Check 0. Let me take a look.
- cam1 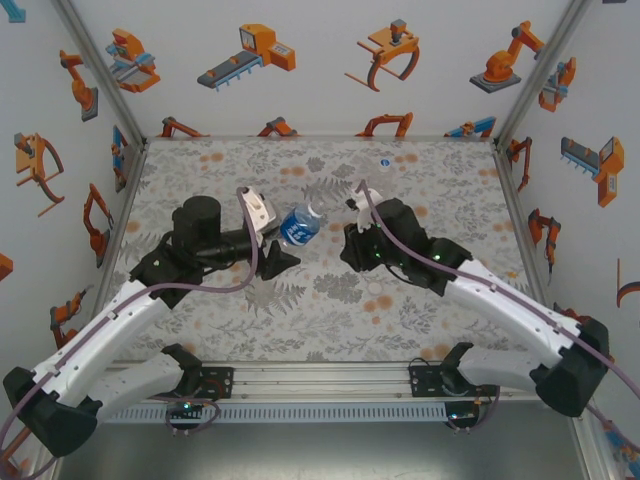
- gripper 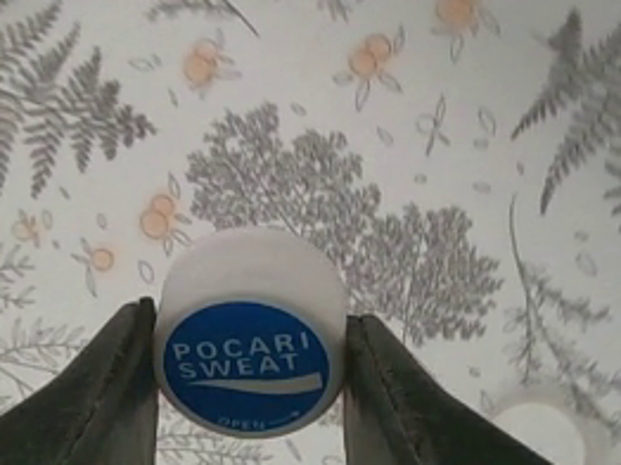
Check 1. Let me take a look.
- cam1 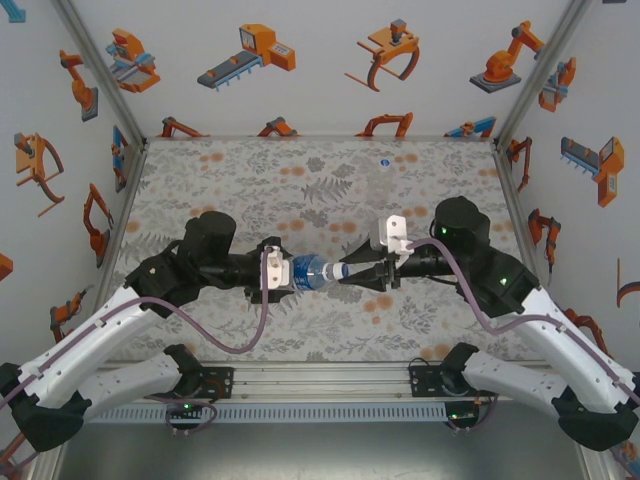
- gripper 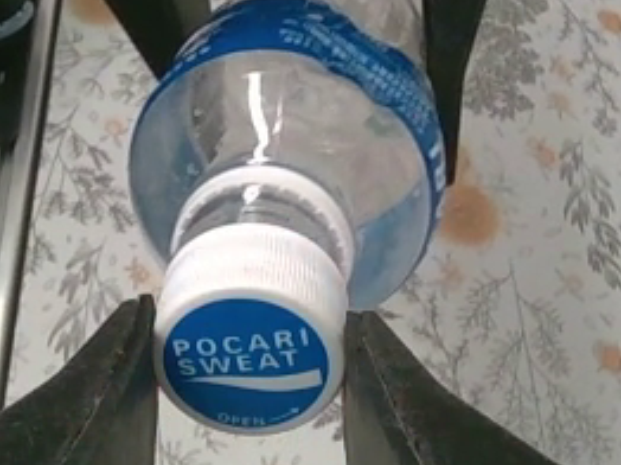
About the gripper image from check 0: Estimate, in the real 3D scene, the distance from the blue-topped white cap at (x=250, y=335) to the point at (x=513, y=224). 8 inches
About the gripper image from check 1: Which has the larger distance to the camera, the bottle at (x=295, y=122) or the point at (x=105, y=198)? the point at (x=105, y=198)
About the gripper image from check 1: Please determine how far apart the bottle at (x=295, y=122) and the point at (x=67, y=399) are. 3 inches
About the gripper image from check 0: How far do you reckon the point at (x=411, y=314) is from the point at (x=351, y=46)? 4 inches
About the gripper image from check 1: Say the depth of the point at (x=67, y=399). 4 inches
